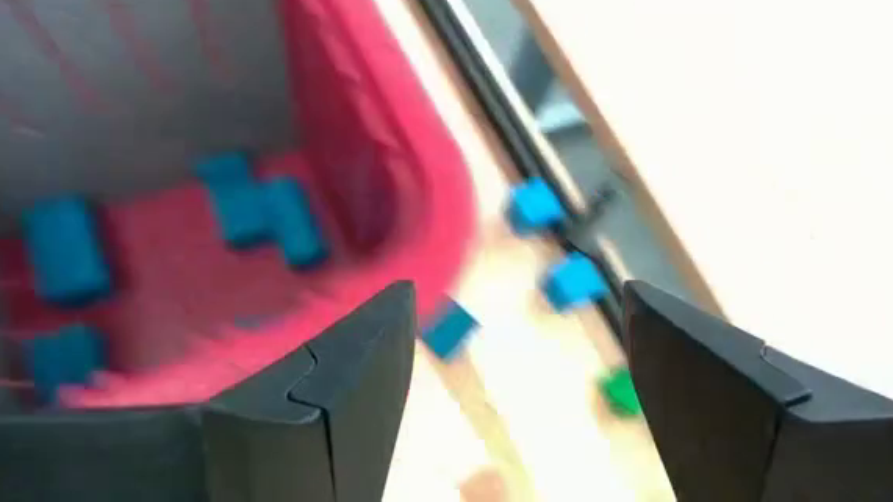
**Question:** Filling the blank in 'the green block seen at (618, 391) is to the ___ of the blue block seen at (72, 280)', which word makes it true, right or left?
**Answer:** Right.

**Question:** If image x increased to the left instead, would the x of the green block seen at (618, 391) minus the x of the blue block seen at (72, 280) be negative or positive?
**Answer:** Negative.

